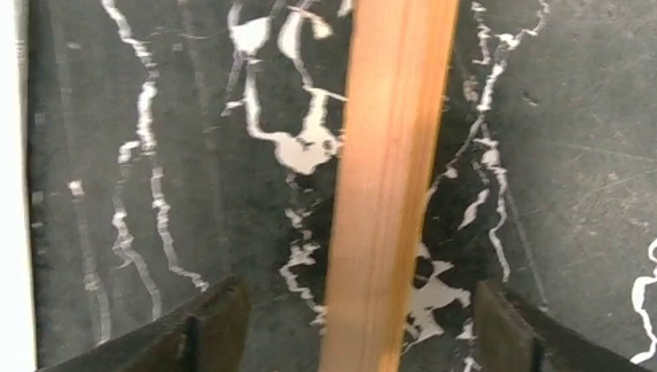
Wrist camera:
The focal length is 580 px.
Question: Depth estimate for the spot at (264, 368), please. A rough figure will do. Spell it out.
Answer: seventeen centimetres

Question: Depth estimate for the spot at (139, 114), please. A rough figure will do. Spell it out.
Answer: fifteen centimetres

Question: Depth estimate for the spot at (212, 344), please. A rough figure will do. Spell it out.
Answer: twelve centimetres

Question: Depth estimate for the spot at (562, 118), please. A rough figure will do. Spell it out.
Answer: thirteen centimetres

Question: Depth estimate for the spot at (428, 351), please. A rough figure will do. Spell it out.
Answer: sixteen centimetres

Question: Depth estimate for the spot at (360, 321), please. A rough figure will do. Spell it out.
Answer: fourteen centimetres

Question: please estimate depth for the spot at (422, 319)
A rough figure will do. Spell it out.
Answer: sixteen centimetres

